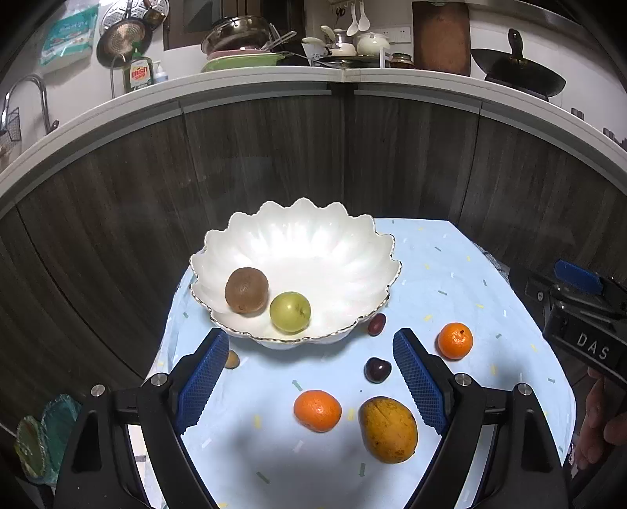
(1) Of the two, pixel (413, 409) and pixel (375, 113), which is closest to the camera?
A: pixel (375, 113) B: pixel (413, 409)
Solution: B
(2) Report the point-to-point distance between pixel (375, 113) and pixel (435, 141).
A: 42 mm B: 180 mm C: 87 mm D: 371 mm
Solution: B
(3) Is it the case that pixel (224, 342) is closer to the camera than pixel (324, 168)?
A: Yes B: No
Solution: A
